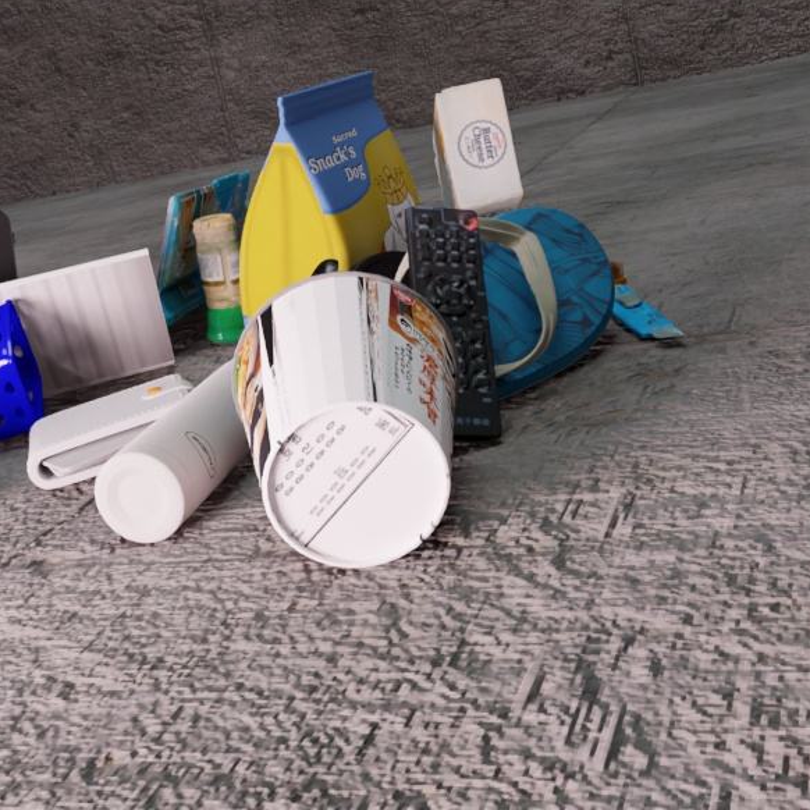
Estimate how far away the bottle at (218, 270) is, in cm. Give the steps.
Opposite edges: (213, 213), (227, 343)
Real span ≈ 11.6 cm
Span in the image = √((227 − 213)² + (343 − 213)²) = 131 px
Focal length ≈ 1280 px
Distance = focal length × real span ÷ span in the image = 1280 × 11.6 ÷ 131 = 113.3 cm
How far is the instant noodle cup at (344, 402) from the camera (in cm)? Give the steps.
Opposite edges: (344, 271), (344, 567)
Real span ≈ 14.7 cm
Span in the image = 567 − 271 = 296 px
Distance = focal length × real span ÷ span in the image = 1280 × 14.7 ÷ 296 = 63.6 cm
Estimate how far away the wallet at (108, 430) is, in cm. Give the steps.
Opposite edges: (28, 446), (192, 387)
Real span ≈ 11.5 cm
Span in the image = √((192 − 28)² + (446 − 387)²) = 174 px
Distance = focal length × real span ÷ span in the image = 1280 × 11.5 ÷ 174 = 84.6 cm
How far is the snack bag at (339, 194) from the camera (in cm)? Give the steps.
Opposite edges: (371, 73), (247, 317)
Real span ≈ 21.8 cm
Span in the image = √((371 − 247)² + (317 − 73)²) = 274 px
Distance = focal length × real span ÷ span in the image = 1280 × 21.8 ÷ 274 = 101.8 cm
